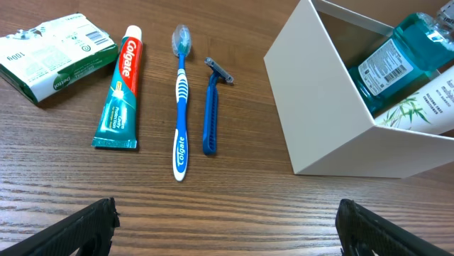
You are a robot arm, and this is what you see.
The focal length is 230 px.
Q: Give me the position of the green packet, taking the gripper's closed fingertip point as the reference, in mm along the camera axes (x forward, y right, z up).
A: (94, -143, 97)
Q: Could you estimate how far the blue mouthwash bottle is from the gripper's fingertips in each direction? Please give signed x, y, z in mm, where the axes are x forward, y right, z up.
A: (183, 232, 129)
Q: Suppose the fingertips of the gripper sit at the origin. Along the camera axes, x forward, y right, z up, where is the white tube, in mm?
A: (154, 215, 50)
